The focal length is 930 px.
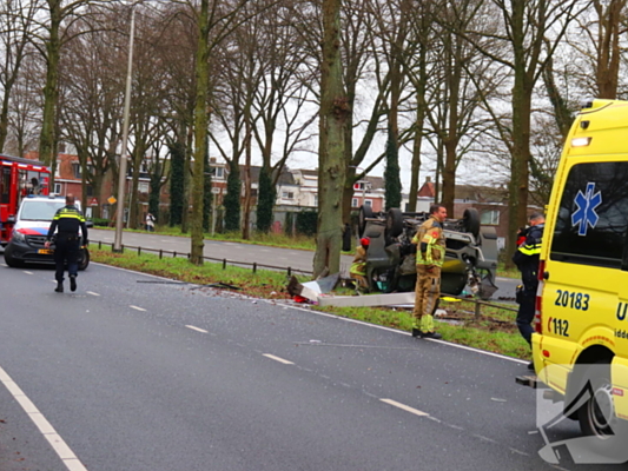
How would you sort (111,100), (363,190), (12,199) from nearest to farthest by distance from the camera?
(12,199), (363,190), (111,100)

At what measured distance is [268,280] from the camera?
22780 mm

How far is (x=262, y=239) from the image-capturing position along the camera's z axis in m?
54.0

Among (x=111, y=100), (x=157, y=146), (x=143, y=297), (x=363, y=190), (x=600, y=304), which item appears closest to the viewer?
(x=600, y=304)

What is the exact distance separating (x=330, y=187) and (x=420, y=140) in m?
20.8

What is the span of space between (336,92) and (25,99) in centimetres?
3947

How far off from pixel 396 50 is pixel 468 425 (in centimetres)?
2552

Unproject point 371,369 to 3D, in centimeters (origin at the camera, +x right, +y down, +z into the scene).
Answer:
(66, 153, 1066)

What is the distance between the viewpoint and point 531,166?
36.3 meters

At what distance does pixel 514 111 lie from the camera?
1171 inches

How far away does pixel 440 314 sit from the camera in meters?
16.9

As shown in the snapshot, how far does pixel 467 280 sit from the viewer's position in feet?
59.6

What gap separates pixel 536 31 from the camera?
2918cm

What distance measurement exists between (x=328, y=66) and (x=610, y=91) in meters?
10.3

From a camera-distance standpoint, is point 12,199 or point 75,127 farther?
point 75,127

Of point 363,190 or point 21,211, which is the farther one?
point 363,190

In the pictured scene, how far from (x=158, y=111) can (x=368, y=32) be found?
63.0ft

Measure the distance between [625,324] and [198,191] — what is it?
2090 cm

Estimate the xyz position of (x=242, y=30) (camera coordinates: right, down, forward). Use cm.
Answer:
(-330, -944, 4259)

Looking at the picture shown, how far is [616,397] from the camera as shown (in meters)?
6.64

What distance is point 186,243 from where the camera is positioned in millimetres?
48350

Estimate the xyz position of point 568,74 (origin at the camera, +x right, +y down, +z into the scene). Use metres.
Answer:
(9.44, -5.97, 34.50)
